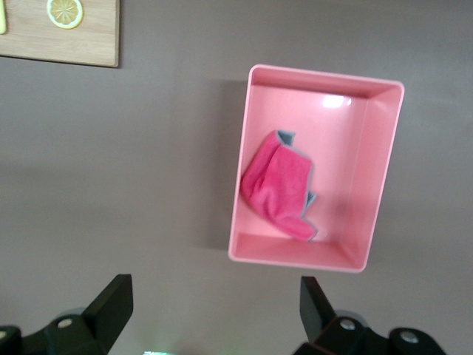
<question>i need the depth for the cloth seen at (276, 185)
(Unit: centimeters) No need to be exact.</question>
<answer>56 centimeters</answer>
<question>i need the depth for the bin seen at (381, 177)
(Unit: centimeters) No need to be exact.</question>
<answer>47 centimeters</answer>
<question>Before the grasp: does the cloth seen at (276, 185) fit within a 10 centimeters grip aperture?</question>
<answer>nope</answer>
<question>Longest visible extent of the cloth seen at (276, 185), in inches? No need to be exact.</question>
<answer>8 inches</answer>
